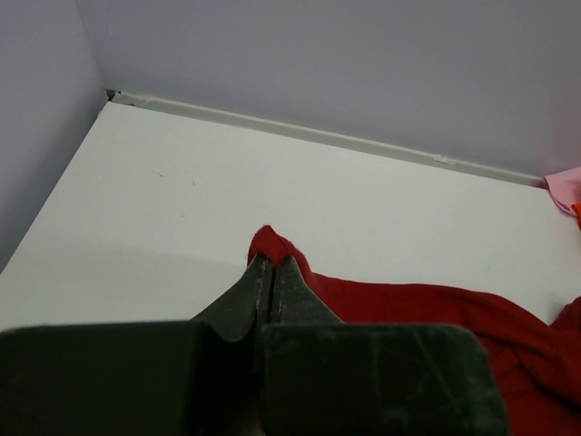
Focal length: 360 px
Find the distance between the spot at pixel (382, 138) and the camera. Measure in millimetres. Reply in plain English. The distance from the camera to the spot at pixel (382, 138) is 647 millimetres.
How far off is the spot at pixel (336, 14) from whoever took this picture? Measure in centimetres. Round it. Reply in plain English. The spot at pixel (336, 14) appears at a camera distance of 48 centimetres.
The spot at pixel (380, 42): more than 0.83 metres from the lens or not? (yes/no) No.
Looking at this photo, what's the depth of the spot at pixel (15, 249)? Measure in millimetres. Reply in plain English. The camera sees the spot at pixel (15, 249) at a depth of 458 millimetres.
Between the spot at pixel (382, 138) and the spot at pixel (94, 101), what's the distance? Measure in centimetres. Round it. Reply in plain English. The real-world distance between the spot at pixel (382, 138) and the spot at pixel (94, 101) is approximately 51 centimetres.
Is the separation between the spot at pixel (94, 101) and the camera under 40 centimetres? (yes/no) No.
